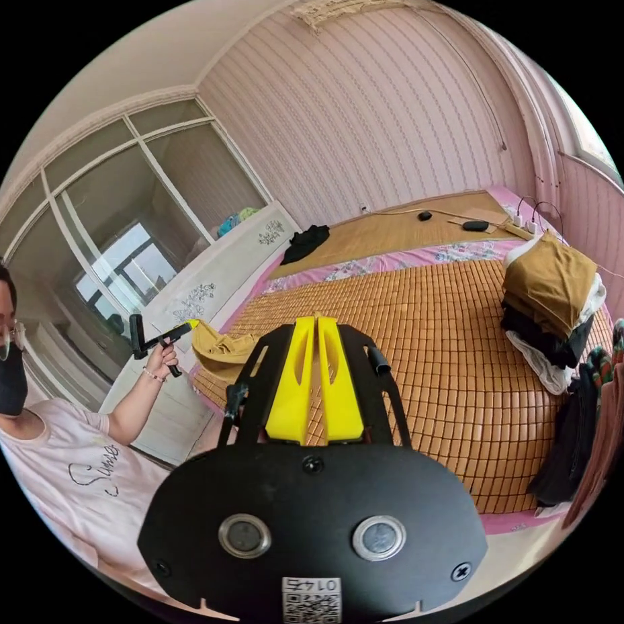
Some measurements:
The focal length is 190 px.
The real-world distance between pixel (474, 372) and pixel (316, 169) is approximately 178.6 cm.
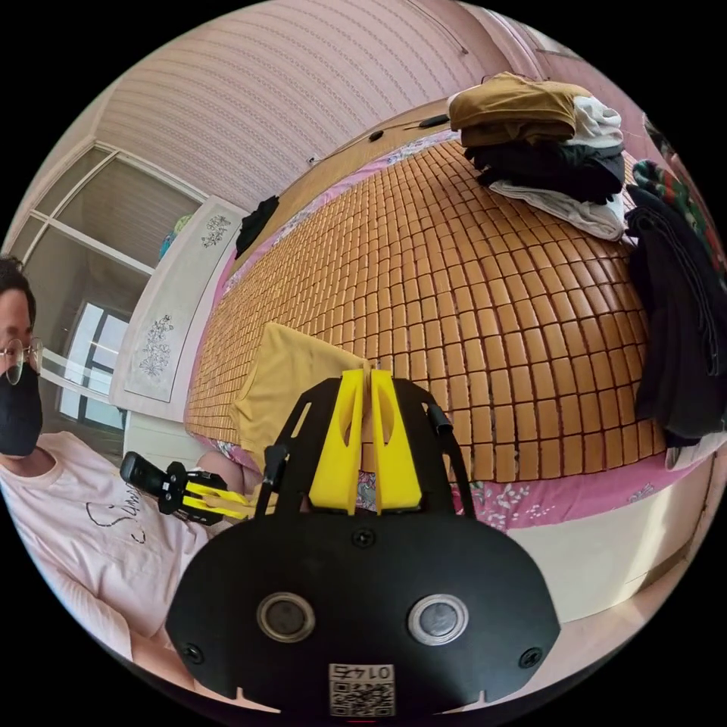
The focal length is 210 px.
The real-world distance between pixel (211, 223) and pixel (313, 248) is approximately 145.9 cm.
